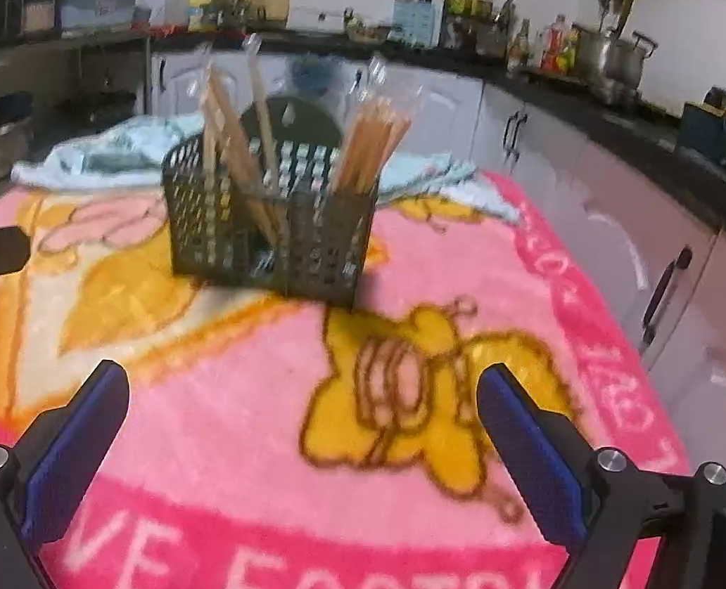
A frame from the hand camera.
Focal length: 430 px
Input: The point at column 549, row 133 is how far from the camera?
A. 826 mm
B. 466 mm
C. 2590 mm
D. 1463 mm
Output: A. 826 mm
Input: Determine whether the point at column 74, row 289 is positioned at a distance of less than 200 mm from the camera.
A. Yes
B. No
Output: B. No
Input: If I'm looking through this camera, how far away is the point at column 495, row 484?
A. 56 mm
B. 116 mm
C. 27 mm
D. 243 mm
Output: D. 243 mm
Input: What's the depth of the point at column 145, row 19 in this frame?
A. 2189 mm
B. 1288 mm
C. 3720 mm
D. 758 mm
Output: B. 1288 mm
